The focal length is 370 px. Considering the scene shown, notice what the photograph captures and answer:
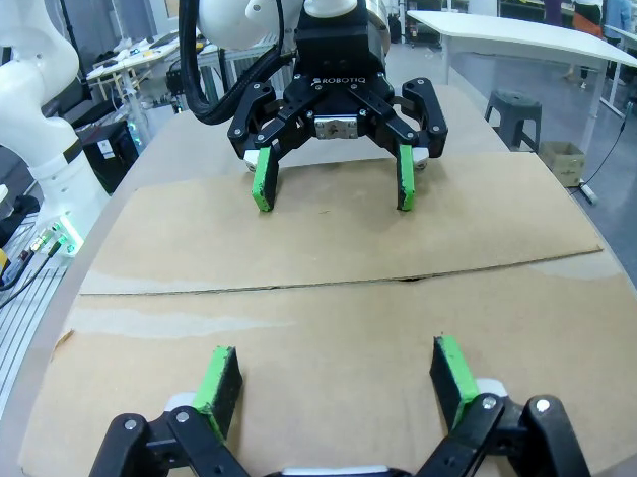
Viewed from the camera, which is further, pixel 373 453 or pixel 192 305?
pixel 192 305

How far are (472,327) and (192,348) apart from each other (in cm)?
12.6

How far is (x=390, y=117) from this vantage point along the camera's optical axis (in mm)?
249

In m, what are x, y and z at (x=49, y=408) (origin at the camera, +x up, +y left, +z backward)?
(-0.083, 0.133, -0.134)

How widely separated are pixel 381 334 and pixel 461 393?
0.185 ft

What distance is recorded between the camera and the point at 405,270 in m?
0.18

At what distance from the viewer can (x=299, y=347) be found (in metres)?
0.15

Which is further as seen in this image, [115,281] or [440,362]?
[115,281]

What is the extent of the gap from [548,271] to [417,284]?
0.07 metres

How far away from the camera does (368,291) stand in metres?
0.17

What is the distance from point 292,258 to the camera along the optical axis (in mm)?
226

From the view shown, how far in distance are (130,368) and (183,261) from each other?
0.09 m

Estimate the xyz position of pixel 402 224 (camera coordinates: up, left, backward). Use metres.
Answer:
(0.009, -0.055, -0.239)

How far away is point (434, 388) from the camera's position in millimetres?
128

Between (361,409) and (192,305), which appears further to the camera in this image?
(192,305)

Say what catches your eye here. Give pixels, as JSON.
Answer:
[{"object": "round stool", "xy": [511, 101]}, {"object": "small cardboard box", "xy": [562, 158]}]

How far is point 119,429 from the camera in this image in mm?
82

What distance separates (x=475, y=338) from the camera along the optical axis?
14.6 centimetres
